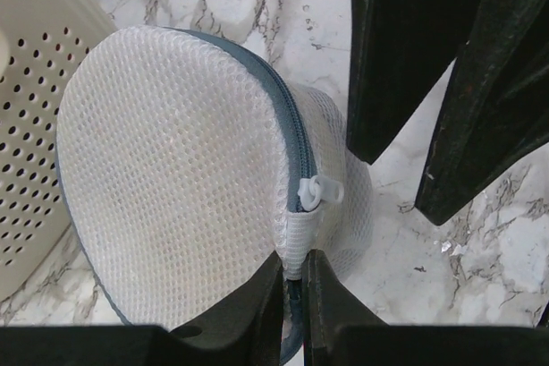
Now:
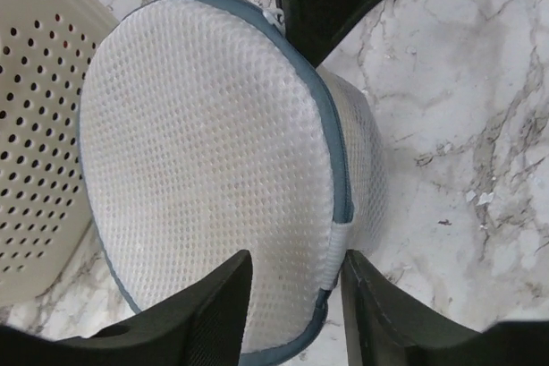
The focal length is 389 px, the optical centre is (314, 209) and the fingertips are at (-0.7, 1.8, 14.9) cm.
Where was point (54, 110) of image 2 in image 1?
[48, 120]
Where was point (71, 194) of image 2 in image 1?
[51, 204]
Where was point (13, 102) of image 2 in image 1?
[9, 111]
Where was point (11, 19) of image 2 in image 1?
[20, 30]
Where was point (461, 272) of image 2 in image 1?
[431, 318]
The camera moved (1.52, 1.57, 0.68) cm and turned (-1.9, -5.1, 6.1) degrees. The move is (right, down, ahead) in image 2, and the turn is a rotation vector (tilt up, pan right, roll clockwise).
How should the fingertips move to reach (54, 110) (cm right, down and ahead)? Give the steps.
Match in image 1: (48, 120)
Lens distortion: small
With the camera's turn undone = (48, 120) rotated by (1.9, 5.1, -6.1) degrees = (86, 137)
Parallax in x = 86 - 54 = 32 px
Pixels from centre = 86 - 314 = -228 px
Depth = (focal length · move right - pixels from centre · move ahead) / parallax = (389 · 1.52 - (-228) · 0.68) / 32 = (591.28 - (-155.04)) / 32 = 746.32 / 32 = 23.3 cm
Right of the camera ≈ -15.8 cm
Down from the camera ≈ -6.0 cm
Offset = (right, down, depth) - fingertips = (-15.8, -6.0, 23.3) - (-0.7, 1.8, 14.9) = (-15.1, -7.8, 8.4) cm
Would the fingertips close on that exact spot? no
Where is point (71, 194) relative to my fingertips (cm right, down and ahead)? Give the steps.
Match in image 1: (51, 204)
Lens distortion: small
With the camera's turn undone = (51, 204) rotated by (1.9, 5.1, -6.1) degrees = (99, 216)
Parallax in x = 99 - 71 = 28 px
Pixels from centre = 99 - 314 = -215 px
Depth = (focal length · move right - pixels from centre · move ahead) / parallax = (389 · 1.52 - (-215) · 0.68) / 28 = (591.28 - (-146.2)) / 28 = 737.48 / 28 = 26.3 cm
Right of the camera ≈ -16.6 cm
Down from the camera ≈ -1.0 cm
Offset = (right, down, depth) - fingertips = (-16.6, -1.0, 26.3) - (-0.7, 1.8, 14.9) = (-15.9, -2.8, 11.4) cm
Would the fingertips close on that exact spot? no
